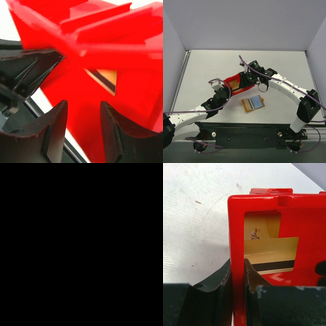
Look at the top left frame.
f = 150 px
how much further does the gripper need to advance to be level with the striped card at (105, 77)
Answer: Around 1.8 inches to go.
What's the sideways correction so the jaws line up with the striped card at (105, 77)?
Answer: 1.0 inches to the right.
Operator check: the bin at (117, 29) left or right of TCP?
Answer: I'd say right.
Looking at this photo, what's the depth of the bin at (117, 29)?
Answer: That's 3.4 inches.
